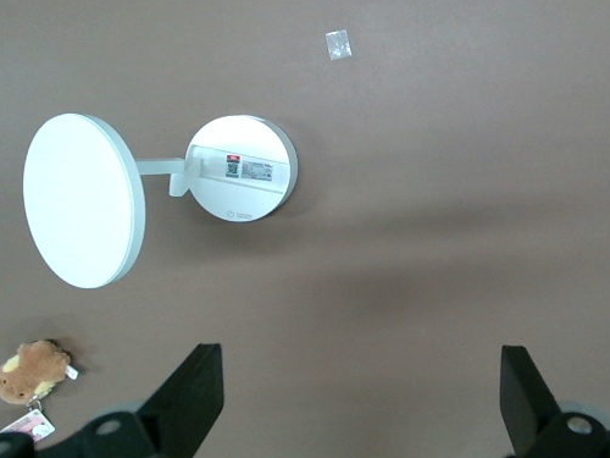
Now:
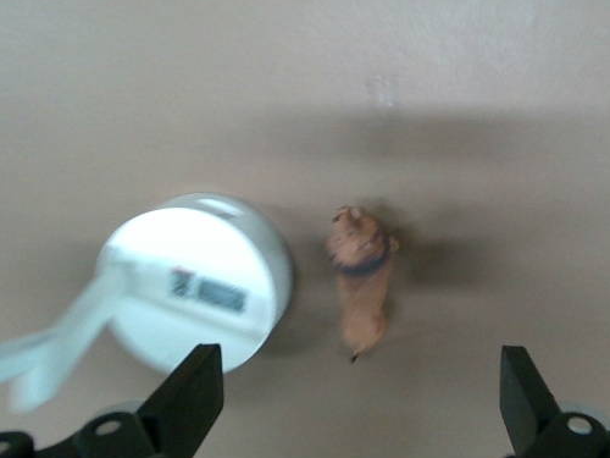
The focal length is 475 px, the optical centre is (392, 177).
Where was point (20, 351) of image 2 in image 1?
[170, 163]
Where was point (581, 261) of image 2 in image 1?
[464, 122]
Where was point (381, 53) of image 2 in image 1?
[333, 18]
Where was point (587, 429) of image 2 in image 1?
on the gripper
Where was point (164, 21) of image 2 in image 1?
[209, 17]
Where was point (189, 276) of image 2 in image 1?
[238, 160]
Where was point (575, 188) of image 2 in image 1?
[452, 79]
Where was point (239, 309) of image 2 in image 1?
[269, 177]
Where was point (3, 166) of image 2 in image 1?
[114, 119]
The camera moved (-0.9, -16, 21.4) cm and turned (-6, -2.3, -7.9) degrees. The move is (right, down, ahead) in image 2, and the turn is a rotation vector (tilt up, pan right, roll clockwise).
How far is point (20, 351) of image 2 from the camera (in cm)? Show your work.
Same point in image 1: (170, 163)
Lens distortion: small
Corrected for the turn = (170, 163) rotated by (6, 2.3, 7.9) degrees = (198, 85)
Parallax in y = 85 - 351 = -266 px
Pixels from centre = 85 - 177 = -92 px
Depth = (focal length * move down - pixels from centre * move ahead) / parallax = (475 * (-16) - (-92) * 21.4) / (-266) = (-7600 - (-1968.8)) / (-266) = -5631.2 / (-266) = 21.2 cm
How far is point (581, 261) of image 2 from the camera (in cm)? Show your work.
Same point in image 1: (464, 122)
Lens distortion: small
Corrected for the turn = (464, 122) rotated by (6, 2.3, 7.9) degrees = (496, 82)
Parallax in y = 82 - 261 = -179 px
Pixels from centre = 82 - 177 = -95 px
Depth = (focal length * move down - pixels from centre * move ahead) / parallax = (475 * (-16) - (-95) * 21.4) / (-179) = (-7600 - (-2033)) / (-179) = -5567 / (-179) = 31.1 cm
